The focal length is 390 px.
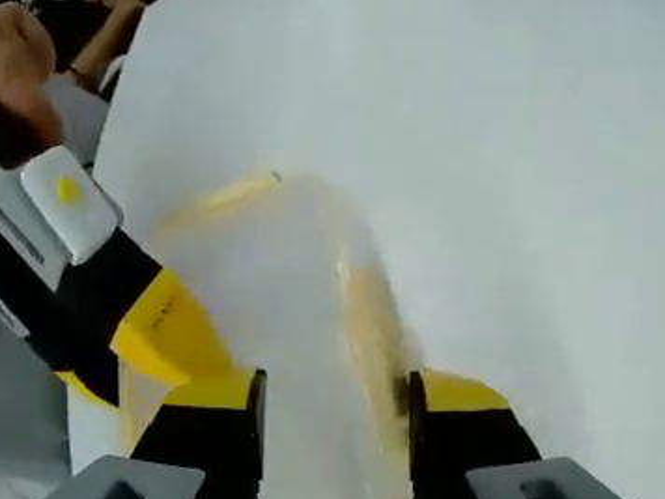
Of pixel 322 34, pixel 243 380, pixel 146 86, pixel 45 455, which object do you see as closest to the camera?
pixel 243 380

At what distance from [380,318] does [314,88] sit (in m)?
0.19

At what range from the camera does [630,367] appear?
14.6 cm

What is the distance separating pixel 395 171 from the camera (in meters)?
0.24

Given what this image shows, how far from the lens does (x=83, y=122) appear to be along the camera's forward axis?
388 mm

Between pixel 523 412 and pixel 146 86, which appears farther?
pixel 146 86

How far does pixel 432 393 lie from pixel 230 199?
21.5 cm

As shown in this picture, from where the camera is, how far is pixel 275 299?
22.9 cm

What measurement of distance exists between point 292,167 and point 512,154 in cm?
14.5

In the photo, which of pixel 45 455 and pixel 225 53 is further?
pixel 225 53

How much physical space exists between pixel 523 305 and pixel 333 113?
185mm

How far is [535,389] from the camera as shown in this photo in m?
0.16

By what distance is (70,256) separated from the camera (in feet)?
0.28

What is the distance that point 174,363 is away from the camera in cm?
9.7

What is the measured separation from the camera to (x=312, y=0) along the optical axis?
13.95 inches

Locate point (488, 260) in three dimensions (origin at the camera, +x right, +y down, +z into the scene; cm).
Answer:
(8.1, 0.7, 19.4)

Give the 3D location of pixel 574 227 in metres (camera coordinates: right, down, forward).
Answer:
(0.129, -0.008, 0.183)

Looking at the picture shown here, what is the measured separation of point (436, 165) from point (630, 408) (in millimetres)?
176

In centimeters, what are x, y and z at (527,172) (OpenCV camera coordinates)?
(11.2, -4.1, 20.4)

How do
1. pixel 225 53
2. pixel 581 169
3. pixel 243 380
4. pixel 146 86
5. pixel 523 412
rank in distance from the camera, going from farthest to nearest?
pixel 146 86
pixel 225 53
pixel 581 169
pixel 523 412
pixel 243 380

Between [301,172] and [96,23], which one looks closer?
[301,172]

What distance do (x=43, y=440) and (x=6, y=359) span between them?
7.2cm

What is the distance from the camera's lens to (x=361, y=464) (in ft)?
0.57
